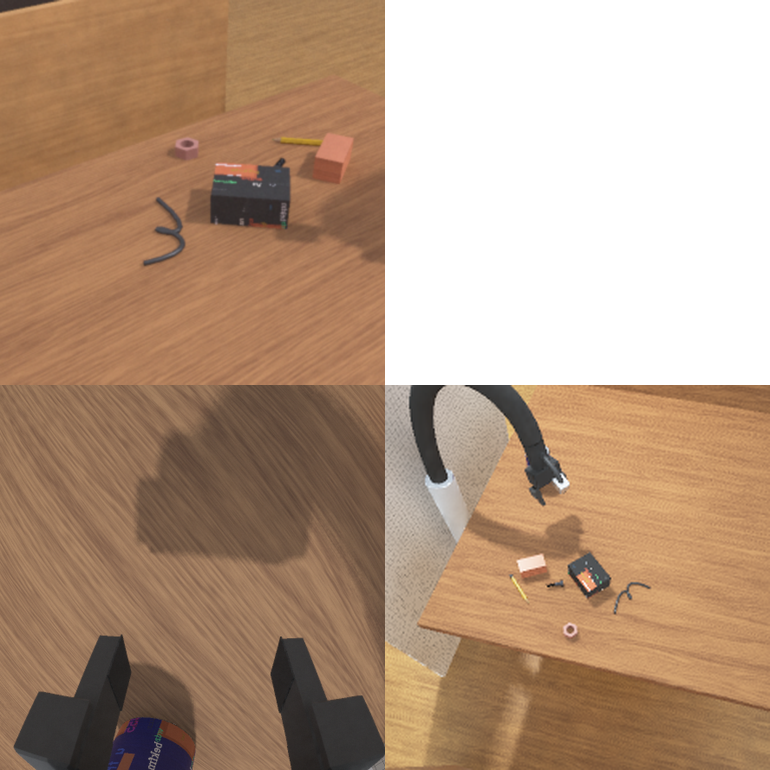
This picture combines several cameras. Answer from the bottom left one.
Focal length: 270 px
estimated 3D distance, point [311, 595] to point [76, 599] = 17.2 centimeters
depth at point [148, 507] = 16.9 centimeters
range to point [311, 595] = 16.7 centimeters
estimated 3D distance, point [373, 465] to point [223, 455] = 10.2 centimeters
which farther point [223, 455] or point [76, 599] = point [76, 599]
